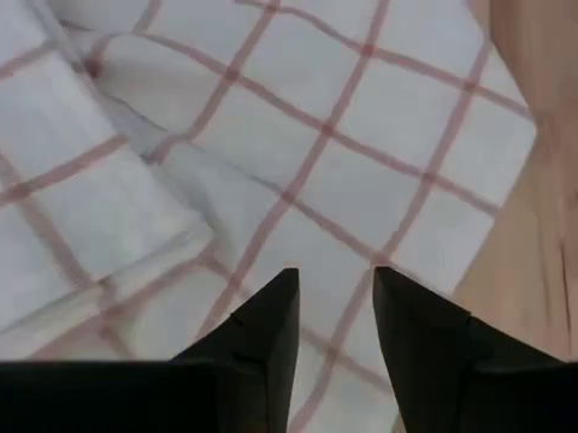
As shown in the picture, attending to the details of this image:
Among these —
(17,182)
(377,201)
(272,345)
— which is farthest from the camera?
(377,201)

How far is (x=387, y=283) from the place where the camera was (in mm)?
94

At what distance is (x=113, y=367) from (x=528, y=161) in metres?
0.270

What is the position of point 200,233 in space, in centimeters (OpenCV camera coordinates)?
(-4.5, 0.9, 20.2)

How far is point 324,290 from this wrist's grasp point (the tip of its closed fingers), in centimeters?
10.9

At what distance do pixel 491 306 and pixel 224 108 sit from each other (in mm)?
195

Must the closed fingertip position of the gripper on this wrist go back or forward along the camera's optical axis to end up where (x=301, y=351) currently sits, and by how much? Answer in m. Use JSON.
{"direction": "forward", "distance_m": 0.100}

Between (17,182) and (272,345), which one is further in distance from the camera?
(17,182)

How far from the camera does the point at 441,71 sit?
9.75 inches

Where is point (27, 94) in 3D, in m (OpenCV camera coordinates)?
(-0.128, -0.060, 0.194)

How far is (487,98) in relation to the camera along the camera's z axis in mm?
247

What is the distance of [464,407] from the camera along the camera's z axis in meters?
0.059

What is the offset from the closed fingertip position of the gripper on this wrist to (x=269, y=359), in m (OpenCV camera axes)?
(-0.018, 0.001, -0.050)

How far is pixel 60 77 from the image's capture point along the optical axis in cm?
19.7

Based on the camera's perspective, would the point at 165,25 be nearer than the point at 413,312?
No

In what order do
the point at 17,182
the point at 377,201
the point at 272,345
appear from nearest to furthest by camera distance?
the point at 272,345 → the point at 17,182 → the point at 377,201

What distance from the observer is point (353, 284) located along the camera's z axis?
0.218 metres

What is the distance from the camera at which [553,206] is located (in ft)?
0.776

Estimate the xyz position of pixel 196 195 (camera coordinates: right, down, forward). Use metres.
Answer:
(-0.050, -0.012, 0.217)

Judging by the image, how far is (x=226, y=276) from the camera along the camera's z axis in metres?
0.212

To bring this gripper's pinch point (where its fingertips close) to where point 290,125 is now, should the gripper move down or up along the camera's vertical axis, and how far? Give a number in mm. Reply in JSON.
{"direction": "up", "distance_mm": 74}

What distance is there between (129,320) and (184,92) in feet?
0.431

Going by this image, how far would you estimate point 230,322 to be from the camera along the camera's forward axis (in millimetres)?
71

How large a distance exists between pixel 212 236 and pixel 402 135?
12.9 cm

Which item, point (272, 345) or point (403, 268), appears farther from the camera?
point (403, 268)

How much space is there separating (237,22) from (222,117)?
0.064m
